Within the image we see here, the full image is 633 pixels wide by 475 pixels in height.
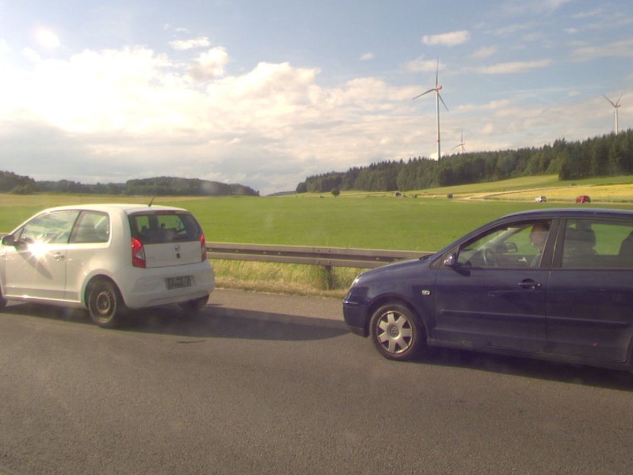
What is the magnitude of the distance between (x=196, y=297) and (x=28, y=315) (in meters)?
2.22

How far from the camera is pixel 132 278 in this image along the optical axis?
746 cm

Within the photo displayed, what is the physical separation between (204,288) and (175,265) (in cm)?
57

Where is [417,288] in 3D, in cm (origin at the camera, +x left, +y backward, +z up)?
(-94, -566, -45)

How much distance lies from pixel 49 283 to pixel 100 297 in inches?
38.1

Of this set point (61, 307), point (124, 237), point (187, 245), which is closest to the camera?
point (124, 237)

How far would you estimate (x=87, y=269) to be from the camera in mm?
7724

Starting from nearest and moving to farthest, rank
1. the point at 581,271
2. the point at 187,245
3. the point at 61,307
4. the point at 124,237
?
1. the point at 581,271
2. the point at 124,237
3. the point at 187,245
4. the point at 61,307

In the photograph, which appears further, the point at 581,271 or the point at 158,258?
the point at 158,258

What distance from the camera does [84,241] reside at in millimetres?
7909

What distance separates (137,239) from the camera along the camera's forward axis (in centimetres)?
763

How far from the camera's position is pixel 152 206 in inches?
322

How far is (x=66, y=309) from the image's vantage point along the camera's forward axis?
29.3 ft

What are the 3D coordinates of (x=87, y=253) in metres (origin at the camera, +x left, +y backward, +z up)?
(2.82, -7.76, -0.17)

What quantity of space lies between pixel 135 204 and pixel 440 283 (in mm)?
4481

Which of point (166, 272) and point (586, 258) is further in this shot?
point (166, 272)

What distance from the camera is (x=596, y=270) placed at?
5650 mm

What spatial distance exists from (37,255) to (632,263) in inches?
281

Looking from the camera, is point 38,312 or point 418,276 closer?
point 418,276

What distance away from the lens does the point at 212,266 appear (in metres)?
8.55

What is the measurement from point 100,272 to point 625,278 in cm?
580

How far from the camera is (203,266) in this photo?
27.5ft

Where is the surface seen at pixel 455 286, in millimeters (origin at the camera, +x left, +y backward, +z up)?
(-1258, -5469, -419)
